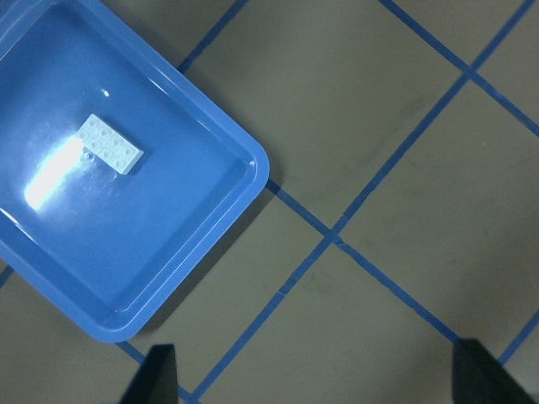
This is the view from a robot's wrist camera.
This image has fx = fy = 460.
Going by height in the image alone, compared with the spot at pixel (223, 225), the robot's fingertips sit lower.
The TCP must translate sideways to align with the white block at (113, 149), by 0.186 metres to the left.
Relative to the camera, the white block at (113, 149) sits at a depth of 0.480 metres.
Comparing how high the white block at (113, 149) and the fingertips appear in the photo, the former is higher.
